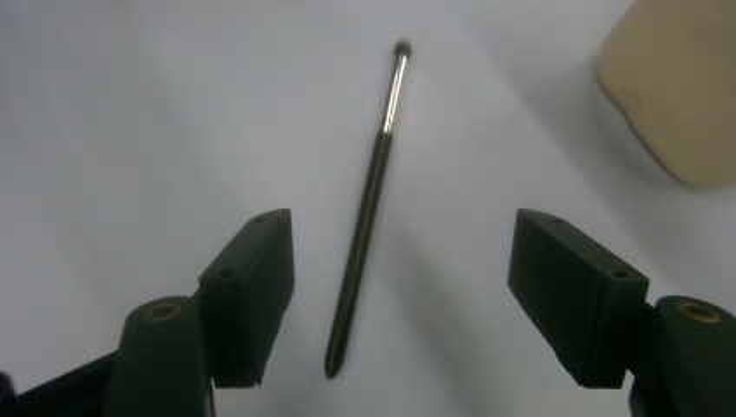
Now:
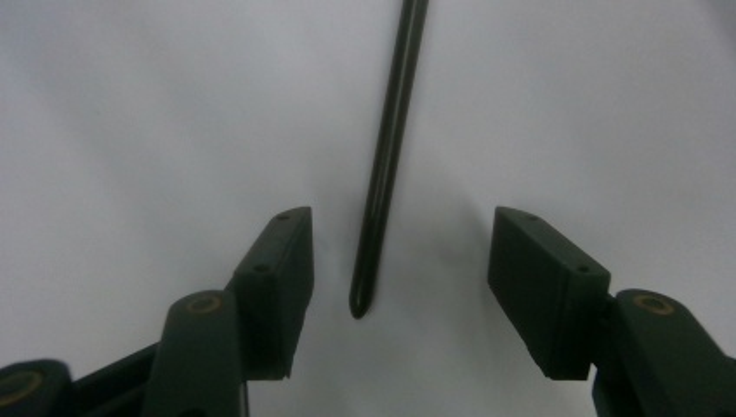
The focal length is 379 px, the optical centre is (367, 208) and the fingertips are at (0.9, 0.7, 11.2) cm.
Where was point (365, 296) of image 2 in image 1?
[338, 358]
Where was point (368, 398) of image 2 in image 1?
out of view
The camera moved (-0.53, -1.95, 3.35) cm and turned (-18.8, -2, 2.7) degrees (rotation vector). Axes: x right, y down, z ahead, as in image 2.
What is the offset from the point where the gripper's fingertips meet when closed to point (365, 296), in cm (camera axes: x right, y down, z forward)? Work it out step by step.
Same point in image 1: (338, 358)
Lens distortion: small
Corrected for the turn = (338, 358) rotated by (18.8, 2, -2.7) degrees = (357, 227)
Disparity in y = 227 − 296 = -69 px
Pixels from centre = 227 − 208 = 19 px
Depth = (focal length × move down − pixels from centre × move ahead) ÷ disparity = (379 × (-1.95) − 19 × 3.35) ÷ (-69) = (-739.05 − 63.65) ÷ (-69) = -802.7 ÷ (-69) = 11.6 cm
Right of the camera = (x − centre x) × depth ÷ focal length = (365 − 367) × 11.6 ÷ 379 = -0.1 cm
Down from the camera = (y − centre y) × depth ÷ focal length = (296 − 208) × 11.6 ÷ 379 = 2.7 cm
Offset = (right, down, depth) − fingertips = (-0.1, 2.7, 11.6) − (0.9, 0.7, 11.2) = (-1.0, 2.0, 0.4) cm
Is that point where the fingertips would close? no
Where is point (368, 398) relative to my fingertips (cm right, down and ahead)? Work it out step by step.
Same point in image 1: out of view, so can't triangulate
Depth ≈ 12.3 cm
Right of the camera = (x − centre x) × depth ÷ focal length = (368 − 367) × 12.3 ÷ 379 = 0.0 cm
Down from the camera = (y − centre y) × depth ÷ focal length = (398 − 208) × 12.3 ÷ 379 = 6.2 cm
Offset = (right, down, depth) − fingertips = (0.0, 6.2, 12.3) − (0.9, 0.7, 11.2) = (-0.9, 5.5, 1.1) cm
Is that point where the fingertips would close? no
